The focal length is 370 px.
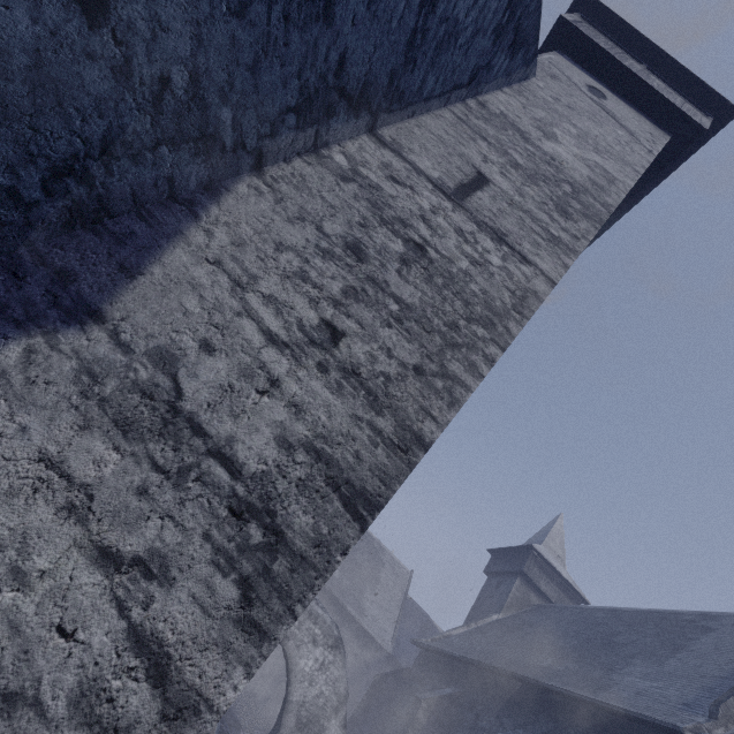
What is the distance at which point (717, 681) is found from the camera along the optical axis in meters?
9.26

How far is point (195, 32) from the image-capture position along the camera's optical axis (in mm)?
2016

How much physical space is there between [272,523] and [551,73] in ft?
30.1

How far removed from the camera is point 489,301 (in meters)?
3.20

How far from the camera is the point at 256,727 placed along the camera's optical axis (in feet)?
50.0

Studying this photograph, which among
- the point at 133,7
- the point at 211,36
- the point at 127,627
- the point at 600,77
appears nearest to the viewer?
the point at 127,627

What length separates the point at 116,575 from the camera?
1.57m

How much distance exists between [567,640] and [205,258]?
18.8 meters

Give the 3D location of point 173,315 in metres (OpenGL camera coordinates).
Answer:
(-1.16, 0.31, -2.21)

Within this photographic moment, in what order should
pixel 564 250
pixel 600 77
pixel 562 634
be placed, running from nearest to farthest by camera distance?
pixel 564 250 < pixel 600 77 < pixel 562 634

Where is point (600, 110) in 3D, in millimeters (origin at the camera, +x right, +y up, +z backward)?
(4393, 4826, -6904)

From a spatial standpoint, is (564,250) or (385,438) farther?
(564,250)

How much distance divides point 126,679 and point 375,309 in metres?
2.32

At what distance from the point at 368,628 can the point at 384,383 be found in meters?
28.5

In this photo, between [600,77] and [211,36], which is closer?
[211,36]

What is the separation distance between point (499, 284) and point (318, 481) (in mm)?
2432

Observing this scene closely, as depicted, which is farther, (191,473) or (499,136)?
(499,136)

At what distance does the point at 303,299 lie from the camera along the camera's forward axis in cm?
258

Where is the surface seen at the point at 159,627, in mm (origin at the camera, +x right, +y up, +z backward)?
(-858, -1077, -1529)

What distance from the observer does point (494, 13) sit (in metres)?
4.12

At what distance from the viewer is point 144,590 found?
1.57 metres

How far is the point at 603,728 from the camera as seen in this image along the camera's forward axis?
933 cm

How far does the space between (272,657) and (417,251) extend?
28.0m
